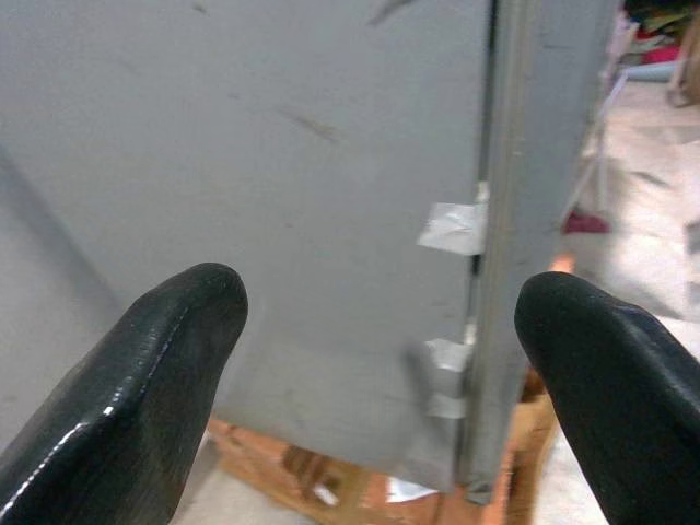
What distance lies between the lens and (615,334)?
0.232ft

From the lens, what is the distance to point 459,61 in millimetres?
193

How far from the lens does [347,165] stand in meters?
0.261

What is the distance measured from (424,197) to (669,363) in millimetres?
196

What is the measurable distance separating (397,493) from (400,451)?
119 millimetres

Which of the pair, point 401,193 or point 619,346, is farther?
point 401,193

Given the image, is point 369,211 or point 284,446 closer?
point 369,211

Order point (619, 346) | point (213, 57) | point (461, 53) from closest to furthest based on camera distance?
point (619, 346)
point (461, 53)
point (213, 57)

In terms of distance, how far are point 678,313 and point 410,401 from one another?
0.927m

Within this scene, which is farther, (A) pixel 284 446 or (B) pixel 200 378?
(A) pixel 284 446

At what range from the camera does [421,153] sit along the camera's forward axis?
0.765 ft

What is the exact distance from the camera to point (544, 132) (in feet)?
0.657

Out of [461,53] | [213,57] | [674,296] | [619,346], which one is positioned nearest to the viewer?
[619,346]

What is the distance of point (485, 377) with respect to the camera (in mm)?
355

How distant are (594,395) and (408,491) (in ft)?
1.938

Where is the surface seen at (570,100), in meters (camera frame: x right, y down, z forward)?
(0.092, -0.069, 0.185)

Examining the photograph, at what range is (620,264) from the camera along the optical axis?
115.8cm

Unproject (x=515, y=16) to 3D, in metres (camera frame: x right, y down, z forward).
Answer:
(0.064, -0.096, 0.172)

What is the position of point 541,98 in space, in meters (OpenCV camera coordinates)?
(0.082, -0.071, 0.190)

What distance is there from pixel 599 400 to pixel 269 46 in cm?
22.3

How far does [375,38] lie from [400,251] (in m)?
0.132

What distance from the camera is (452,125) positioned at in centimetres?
21.5

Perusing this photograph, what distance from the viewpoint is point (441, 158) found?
22.9 cm
